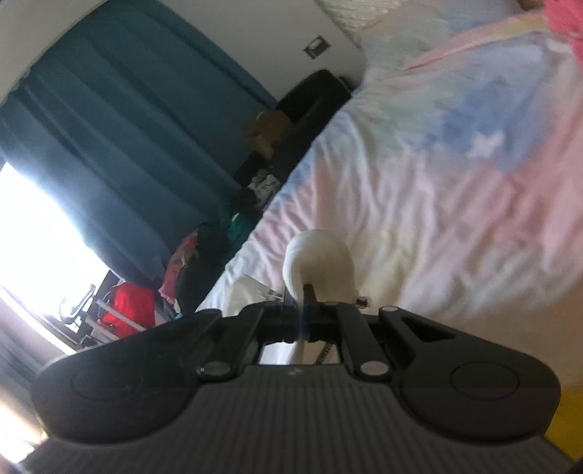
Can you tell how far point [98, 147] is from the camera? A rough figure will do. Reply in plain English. That's 1.3 m.
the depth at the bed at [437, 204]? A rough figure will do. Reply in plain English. It's about 0.3 m away.
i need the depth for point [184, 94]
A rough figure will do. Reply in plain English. 1.5 m or so.
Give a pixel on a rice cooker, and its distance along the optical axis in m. I can't find the rice cooker in this picture.
